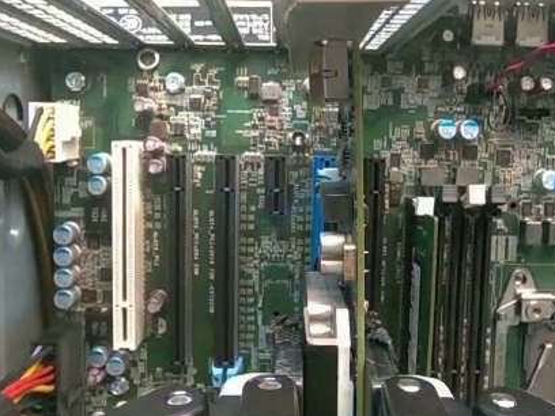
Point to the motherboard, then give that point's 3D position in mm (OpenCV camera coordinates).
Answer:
(234, 252), at (-18, 19, 231)

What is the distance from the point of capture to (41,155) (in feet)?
0.625

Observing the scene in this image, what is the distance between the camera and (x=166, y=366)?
240mm

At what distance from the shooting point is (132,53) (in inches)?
8.80

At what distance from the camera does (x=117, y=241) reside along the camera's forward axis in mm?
222

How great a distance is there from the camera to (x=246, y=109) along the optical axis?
226 mm

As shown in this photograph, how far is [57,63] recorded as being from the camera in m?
0.224

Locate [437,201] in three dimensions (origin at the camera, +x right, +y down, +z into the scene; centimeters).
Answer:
(6.5, -0.3, 21.5)

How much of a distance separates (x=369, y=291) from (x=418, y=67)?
0.324ft

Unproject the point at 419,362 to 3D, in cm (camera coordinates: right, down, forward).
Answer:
(6.0, 6.5, 22.8)

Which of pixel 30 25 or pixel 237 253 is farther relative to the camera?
pixel 237 253

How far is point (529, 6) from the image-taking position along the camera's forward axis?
0.202m

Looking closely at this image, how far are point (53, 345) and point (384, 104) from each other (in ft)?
0.544

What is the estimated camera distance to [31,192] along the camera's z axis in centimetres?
21.9

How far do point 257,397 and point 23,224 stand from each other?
0.516 feet

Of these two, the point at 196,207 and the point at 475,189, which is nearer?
the point at 475,189

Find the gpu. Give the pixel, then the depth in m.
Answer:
[328, 354], 0.124 m

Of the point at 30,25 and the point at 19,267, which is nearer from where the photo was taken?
the point at 30,25

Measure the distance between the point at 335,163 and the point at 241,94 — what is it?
0.049 meters
